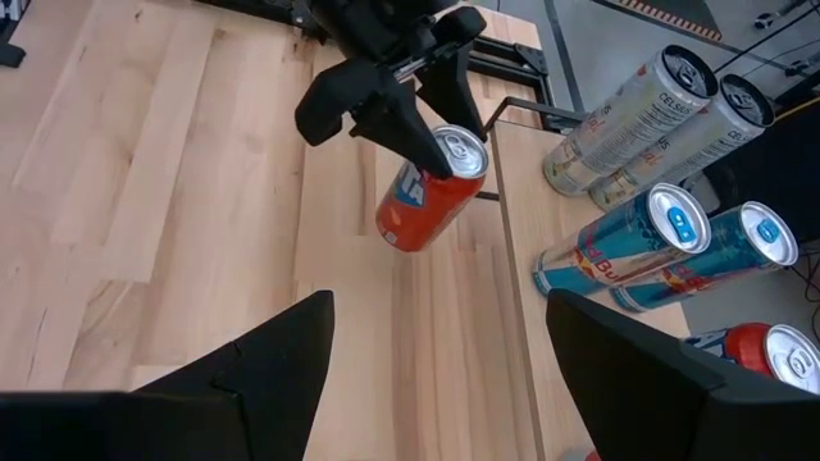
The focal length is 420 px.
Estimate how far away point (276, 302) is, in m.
0.440
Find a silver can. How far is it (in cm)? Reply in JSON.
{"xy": [792, 356], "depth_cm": 27.3}
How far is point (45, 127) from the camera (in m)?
0.439
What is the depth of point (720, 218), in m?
0.317
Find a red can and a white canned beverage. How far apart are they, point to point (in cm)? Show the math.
Red can: at (426, 199), depth ≈ 33.7 cm
White canned beverage: at (668, 91), depth ≈ 31.8 cm
Difference in the image plane ≈ 20.4 cm
Depth difference = 33.7 − 31.8 = 1.9 cm
Distance = √(difference in the image plane² + depth difference²) = √(20.4² + 1.9²) = 20.5 cm
